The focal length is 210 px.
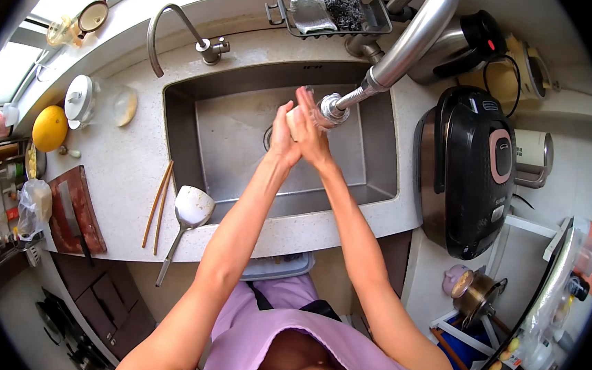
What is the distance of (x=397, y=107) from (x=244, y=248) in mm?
469

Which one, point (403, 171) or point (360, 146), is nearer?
point (403, 171)

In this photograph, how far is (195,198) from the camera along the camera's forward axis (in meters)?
0.466

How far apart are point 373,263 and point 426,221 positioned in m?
0.180

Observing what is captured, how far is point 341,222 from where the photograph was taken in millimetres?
372

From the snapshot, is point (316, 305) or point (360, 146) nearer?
point (316, 305)

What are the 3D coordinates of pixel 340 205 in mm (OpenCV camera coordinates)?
(78, 36, 368)

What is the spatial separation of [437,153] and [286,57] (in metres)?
0.371

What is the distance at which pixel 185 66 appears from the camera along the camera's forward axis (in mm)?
388

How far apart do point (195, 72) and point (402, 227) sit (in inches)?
25.80

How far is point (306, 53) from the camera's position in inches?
16.14

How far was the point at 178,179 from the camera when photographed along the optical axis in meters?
0.565

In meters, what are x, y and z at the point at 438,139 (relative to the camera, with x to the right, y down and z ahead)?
(0.265, -0.084, 0.323)

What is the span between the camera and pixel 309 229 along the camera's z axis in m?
0.492

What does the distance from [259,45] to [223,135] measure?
13.00 inches

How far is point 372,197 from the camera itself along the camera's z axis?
71.5 cm

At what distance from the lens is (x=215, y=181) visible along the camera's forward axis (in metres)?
0.679

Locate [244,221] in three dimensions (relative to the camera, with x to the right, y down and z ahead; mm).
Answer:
(-82, 58, 328)

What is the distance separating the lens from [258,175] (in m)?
0.358

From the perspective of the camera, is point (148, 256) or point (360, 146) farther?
point (360, 146)

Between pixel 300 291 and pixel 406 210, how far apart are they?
0.382 m
